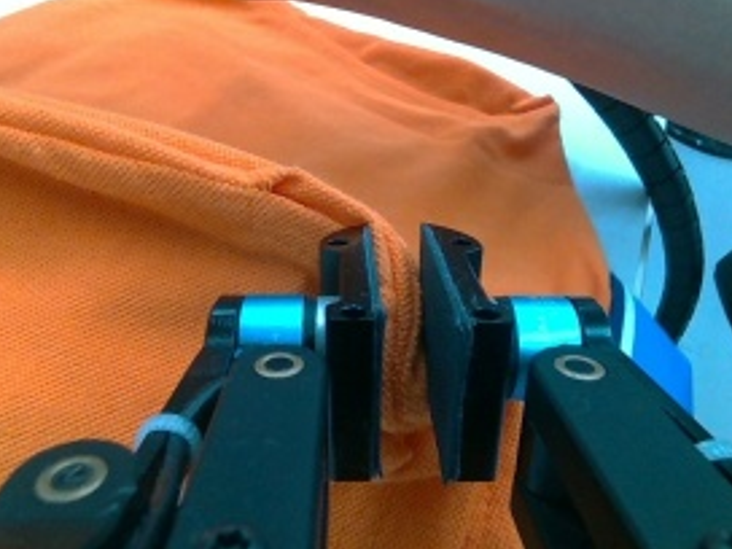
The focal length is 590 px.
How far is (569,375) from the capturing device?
7.4 centimetres

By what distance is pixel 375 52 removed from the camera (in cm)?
29.1

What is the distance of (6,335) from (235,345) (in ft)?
0.37

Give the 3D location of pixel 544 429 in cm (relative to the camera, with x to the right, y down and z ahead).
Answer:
(2.2, 1.9, 7.2)

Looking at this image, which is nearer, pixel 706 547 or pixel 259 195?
pixel 706 547

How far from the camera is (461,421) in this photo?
3.50 inches

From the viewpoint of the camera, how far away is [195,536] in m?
0.05

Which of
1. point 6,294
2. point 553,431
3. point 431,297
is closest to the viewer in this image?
point 553,431

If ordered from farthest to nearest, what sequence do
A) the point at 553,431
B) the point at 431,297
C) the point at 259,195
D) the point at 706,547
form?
the point at 259,195 > the point at 431,297 > the point at 553,431 > the point at 706,547

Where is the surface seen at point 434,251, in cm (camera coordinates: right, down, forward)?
(1.3, -0.4, 10.9)

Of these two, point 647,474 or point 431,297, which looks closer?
point 647,474

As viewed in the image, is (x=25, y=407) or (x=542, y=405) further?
(x=25, y=407)

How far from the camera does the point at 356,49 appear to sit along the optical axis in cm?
29.4

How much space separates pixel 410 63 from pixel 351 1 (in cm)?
7.6

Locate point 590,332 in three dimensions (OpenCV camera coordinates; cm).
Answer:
(3.3, 0.8, 8.7)

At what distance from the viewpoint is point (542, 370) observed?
0.07m

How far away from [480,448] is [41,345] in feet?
0.43

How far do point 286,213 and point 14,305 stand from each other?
0.319 ft

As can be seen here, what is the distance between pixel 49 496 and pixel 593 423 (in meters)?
0.06

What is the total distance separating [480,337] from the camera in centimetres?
8.3

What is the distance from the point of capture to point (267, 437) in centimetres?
6.2

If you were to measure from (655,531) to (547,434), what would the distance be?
21mm

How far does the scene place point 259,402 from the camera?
0.07 metres
